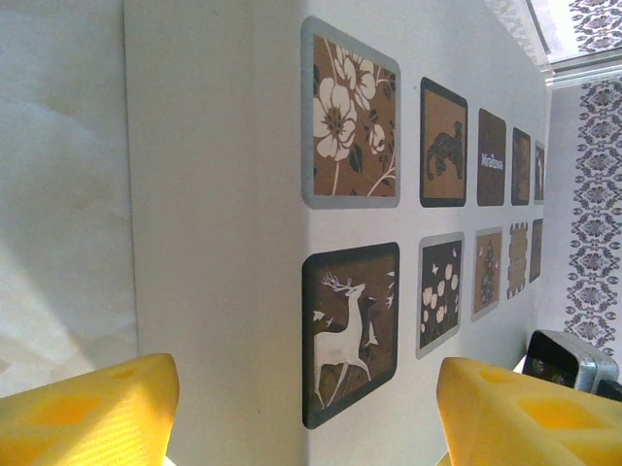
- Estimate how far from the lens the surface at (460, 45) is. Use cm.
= 13
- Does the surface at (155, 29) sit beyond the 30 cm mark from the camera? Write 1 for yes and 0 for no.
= 0
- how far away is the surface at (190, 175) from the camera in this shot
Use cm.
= 10
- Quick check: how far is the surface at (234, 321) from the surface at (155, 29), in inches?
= 3
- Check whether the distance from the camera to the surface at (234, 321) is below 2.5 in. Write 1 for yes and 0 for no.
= 0
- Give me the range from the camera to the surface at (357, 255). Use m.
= 0.09
